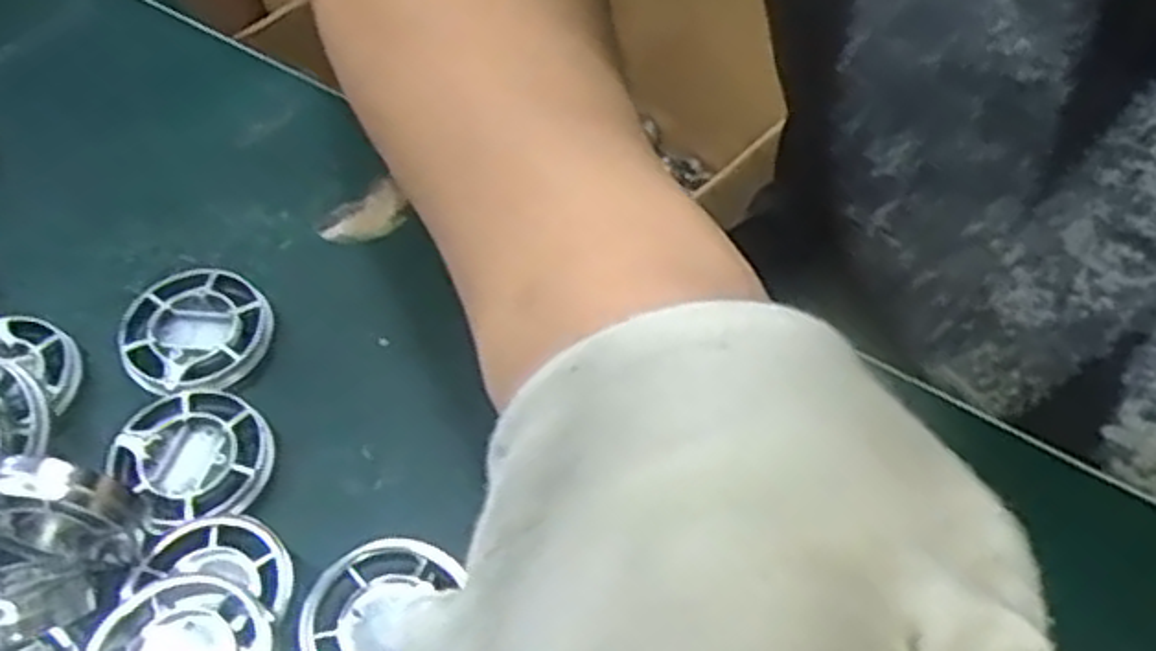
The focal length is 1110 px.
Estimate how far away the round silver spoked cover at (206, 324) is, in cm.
29.8
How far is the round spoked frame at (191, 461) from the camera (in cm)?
27.3
